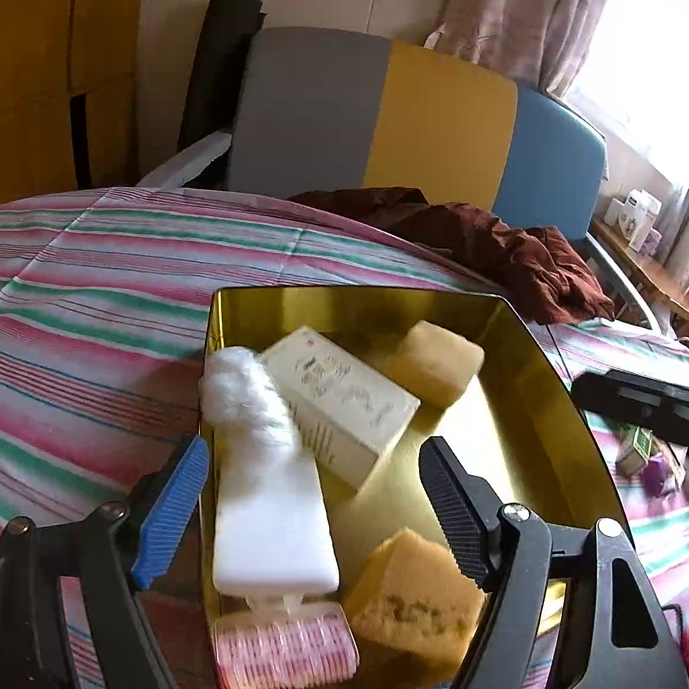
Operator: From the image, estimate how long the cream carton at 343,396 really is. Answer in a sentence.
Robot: The actual length of the cream carton at 343,396 is close to 9.8 cm.
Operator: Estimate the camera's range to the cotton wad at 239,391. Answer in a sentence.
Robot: The camera sees the cotton wad at 239,391 at a depth of 19.3 cm.
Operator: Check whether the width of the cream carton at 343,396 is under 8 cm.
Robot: yes
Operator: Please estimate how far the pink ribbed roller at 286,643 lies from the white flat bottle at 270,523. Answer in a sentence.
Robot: Measured point to point, the pink ribbed roller at 286,643 and the white flat bottle at 270,523 are 6.4 cm apart.
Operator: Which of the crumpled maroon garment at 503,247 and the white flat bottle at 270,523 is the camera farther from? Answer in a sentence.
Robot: Of the two, the crumpled maroon garment at 503,247 and the white flat bottle at 270,523, the farther is the crumpled maroon garment.
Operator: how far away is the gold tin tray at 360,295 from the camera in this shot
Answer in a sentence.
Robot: From the viewpoint of this photo, the gold tin tray at 360,295 is 29.4 cm away.
